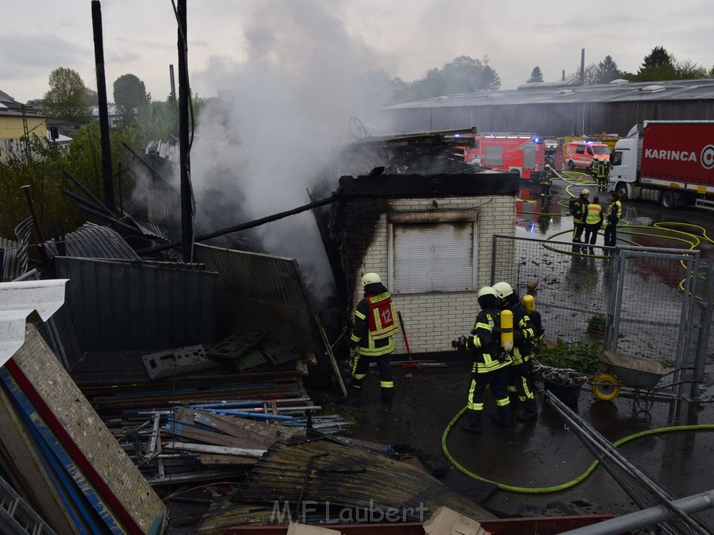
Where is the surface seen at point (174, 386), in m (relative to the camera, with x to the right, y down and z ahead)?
(-1.90, 1.24, 6.02)

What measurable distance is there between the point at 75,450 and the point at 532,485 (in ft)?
13.2

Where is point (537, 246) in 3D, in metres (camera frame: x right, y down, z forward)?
(2.89, -0.34, 9.35)

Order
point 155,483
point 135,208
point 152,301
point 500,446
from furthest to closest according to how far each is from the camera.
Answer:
1. point 135,208
2. point 152,301
3. point 500,446
4. point 155,483

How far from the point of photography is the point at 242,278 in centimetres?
778

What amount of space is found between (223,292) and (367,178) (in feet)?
8.42

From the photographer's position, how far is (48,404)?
3.82 m

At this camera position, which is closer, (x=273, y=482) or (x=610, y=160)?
(x=273, y=482)

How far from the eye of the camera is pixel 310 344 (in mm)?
7114

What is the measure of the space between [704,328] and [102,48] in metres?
11.1

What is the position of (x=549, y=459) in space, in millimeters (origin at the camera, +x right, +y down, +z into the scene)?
(1965, 1966, 5966)

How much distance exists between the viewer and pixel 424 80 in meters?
61.5

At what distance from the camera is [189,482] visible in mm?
5139

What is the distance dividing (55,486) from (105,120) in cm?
914

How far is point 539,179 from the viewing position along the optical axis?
1115 inches

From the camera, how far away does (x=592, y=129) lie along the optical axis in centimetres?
4005

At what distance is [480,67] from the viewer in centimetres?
7285

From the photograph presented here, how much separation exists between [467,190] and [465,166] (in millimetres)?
1208

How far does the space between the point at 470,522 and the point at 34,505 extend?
9.21 feet

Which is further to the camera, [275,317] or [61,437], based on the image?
[275,317]

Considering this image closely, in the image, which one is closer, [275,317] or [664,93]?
[275,317]

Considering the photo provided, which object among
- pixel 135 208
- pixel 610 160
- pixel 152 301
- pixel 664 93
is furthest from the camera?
pixel 664 93

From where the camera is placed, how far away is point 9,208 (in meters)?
10.8
